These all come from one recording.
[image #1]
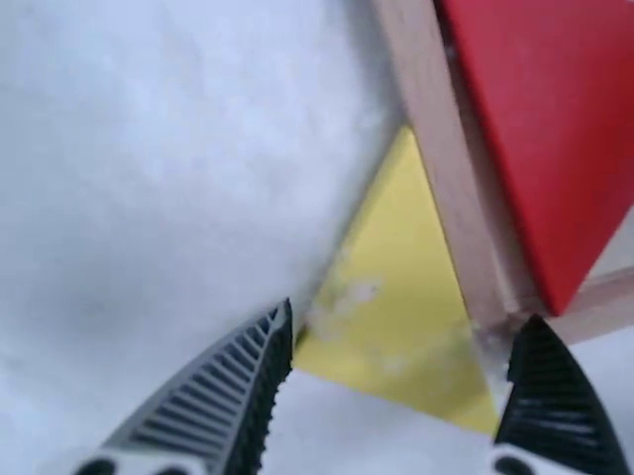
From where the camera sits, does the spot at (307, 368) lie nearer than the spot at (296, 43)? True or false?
False
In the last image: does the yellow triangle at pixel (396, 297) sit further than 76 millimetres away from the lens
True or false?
True
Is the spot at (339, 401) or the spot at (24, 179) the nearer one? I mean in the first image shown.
The spot at (24, 179)
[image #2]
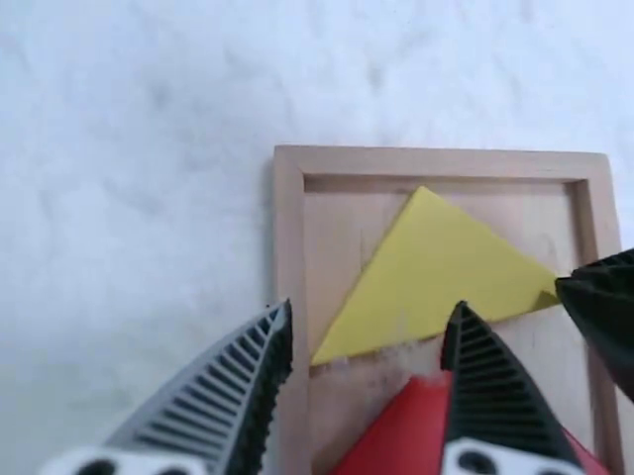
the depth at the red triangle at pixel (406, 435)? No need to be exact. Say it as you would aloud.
One hundred forty-one millimetres
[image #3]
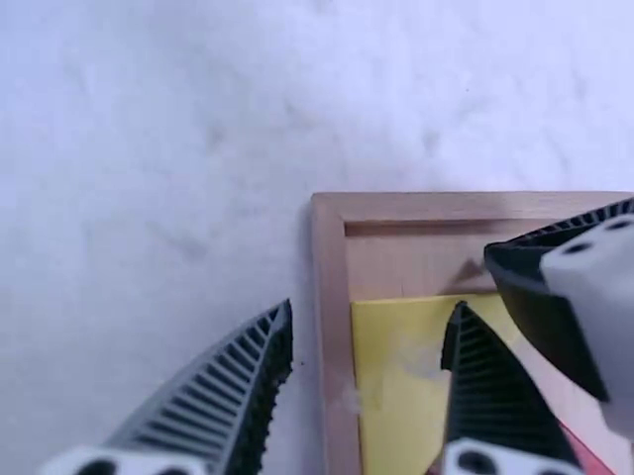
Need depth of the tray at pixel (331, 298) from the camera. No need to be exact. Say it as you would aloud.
One hundred forty-five millimetres
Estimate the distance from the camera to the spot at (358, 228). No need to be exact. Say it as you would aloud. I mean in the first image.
One hundred twenty-two millimetres
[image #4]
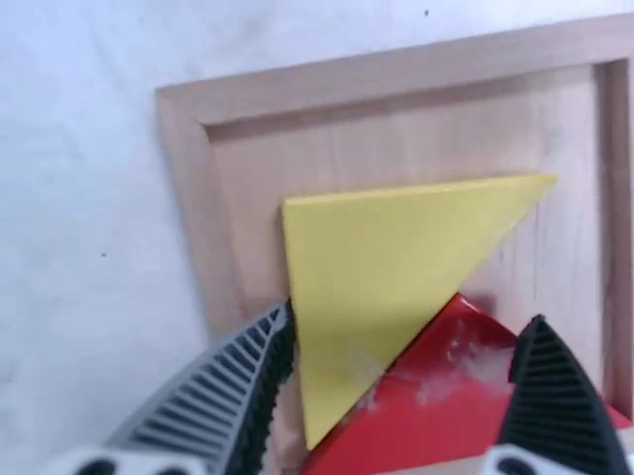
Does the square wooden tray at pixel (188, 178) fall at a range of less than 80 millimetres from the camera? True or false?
False
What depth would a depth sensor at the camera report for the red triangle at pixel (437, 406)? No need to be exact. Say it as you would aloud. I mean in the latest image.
One hundred thirty-one millimetres
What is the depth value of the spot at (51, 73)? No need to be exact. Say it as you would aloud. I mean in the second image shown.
One hundred fifty millimetres
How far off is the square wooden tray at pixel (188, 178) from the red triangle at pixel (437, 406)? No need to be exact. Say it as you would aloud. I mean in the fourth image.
Ninety-five millimetres
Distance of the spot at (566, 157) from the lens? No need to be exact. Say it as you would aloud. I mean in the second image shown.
One hundred sixty-nine millimetres
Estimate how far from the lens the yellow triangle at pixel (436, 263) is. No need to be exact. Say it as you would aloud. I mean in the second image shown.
One hundred fifty-six millimetres
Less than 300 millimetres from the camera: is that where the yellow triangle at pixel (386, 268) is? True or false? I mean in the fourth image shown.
True
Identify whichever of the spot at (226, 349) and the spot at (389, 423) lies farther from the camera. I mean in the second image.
The spot at (389, 423)
